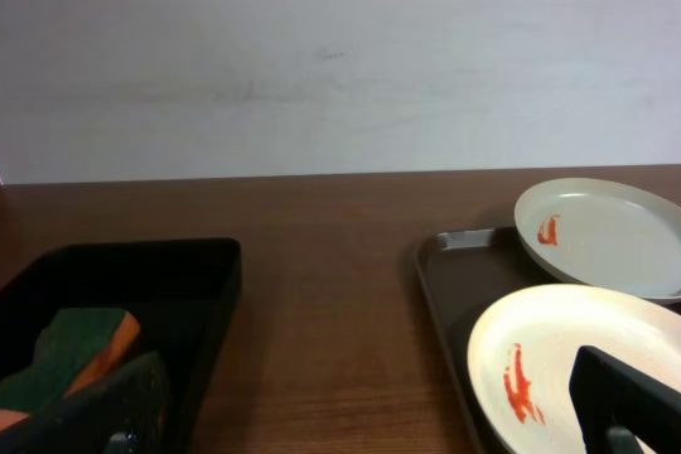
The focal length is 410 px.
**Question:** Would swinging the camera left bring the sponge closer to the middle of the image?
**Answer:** yes

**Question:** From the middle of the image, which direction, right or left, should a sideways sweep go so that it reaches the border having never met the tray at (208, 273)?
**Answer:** right

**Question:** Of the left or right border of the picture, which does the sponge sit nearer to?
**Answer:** left

